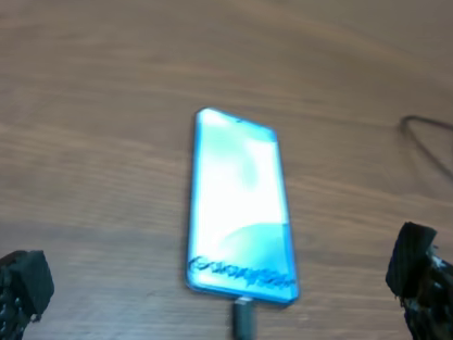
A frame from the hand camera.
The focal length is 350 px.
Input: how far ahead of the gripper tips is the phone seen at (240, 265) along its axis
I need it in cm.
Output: Roughly 9.5 centimeters ahead of the tips.
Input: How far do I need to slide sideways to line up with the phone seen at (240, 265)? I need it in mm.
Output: 21 millimeters right, roughly.
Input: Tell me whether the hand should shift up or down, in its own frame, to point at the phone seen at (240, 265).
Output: Go down.
